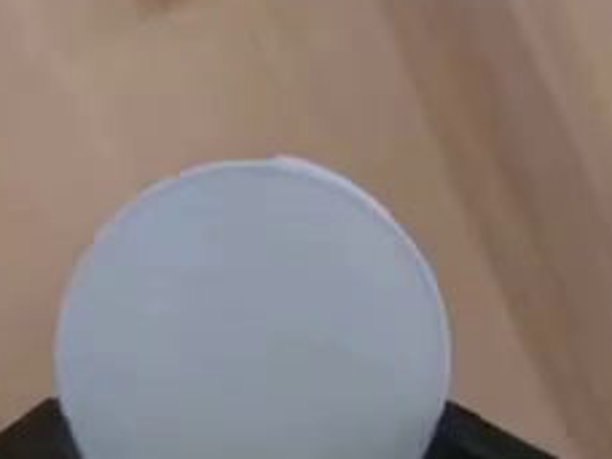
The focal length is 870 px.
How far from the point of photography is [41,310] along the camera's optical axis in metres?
0.186

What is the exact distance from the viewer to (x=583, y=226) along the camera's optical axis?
197 mm

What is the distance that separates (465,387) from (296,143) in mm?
65

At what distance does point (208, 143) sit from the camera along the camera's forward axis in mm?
190

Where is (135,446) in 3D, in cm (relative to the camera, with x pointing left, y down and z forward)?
(1.9, 2.5, 9.5)

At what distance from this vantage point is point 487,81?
0.196m

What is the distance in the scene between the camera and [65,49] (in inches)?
7.37

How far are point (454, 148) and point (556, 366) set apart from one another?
52 mm

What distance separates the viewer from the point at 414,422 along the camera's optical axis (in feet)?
0.322

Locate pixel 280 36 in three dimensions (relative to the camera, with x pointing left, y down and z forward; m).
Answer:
(0.006, -0.042, 0.191)

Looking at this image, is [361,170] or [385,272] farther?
[361,170]

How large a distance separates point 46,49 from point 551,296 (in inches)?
4.82

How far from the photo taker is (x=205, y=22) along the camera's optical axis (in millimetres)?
190

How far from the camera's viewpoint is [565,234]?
0.646 ft

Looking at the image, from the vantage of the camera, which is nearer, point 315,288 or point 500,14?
point 315,288

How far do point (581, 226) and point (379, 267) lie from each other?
0.360 feet

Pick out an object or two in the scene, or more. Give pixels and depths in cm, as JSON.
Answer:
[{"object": "white-capped medicine bottle", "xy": [256, 352], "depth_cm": 9.8}]
